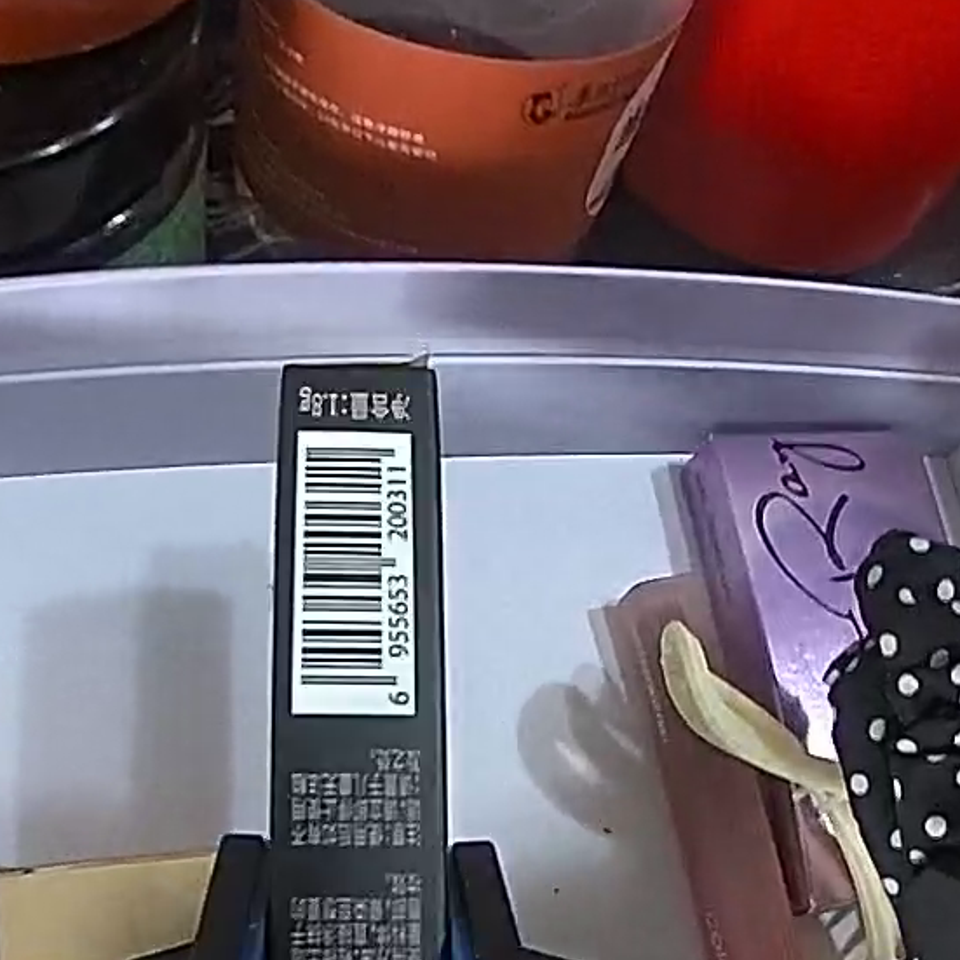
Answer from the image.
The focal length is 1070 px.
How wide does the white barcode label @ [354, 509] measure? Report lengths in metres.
Approximately 0.012 metres.

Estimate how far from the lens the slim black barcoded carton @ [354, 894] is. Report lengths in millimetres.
The slim black barcoded carton @ [354, 894] sits about 102 millimetres away.

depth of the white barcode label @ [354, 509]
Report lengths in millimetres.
It's 112 millimetres away.

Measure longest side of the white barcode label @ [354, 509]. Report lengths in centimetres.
Roughly 3.0 centimetres at its longest.

